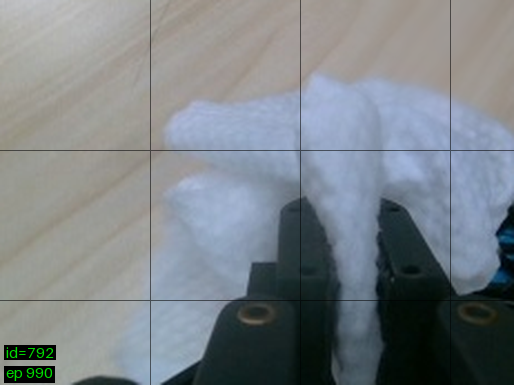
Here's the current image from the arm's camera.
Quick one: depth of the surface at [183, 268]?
5.4 inches

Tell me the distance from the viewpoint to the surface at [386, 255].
3.2 inches

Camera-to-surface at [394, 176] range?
4.1 inches

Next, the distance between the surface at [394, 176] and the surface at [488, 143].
1.5 inches

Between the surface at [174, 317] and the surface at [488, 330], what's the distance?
3.2 inches

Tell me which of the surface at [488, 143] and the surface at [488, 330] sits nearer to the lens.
the surface at [488, 330]

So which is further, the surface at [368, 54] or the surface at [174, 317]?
the surface at [368, 54]

